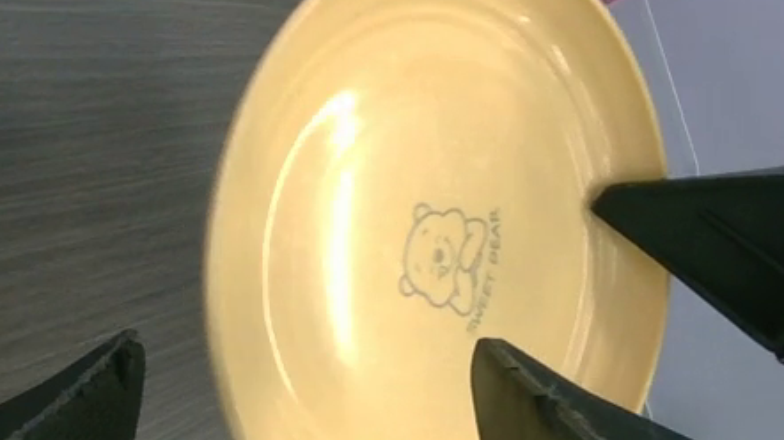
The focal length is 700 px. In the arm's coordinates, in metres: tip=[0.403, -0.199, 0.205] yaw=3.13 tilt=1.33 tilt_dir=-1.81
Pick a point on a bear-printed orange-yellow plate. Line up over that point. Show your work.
Bear-printed orange-yellow plate: at (442, 259)
Spot straight below the gripper: (248, 363)
Offset right in the picture ≈ 0.072 m
Offset up in the picture ≈ 0.044 m
Picture right, in the arm's axes = (cos(yaw), sin(yaw)) = (cos(3.13), sin(3.13)) = (-1.000, 0.012)
Picture up, in the arm's axes = (-sin(yaw), cos(yaw)) = (-0.012, -1.000)
Move = offset right × picture right + offset up × picture up = 0.072 × (-1.000, 0.012) + 0.044 × (-0.012, -1.000) = (-0.073, -0.043) m
New position = tip + move = (0.403, -0.199) + (-0.073, -0.043) = (0.330, -0.242) m
Length of the move = √((-0.073)² + (-0.043)²) = 0.085 m
Lined up to begin with (within 0.02 m)? 0.085 ≥ 0.02, so no
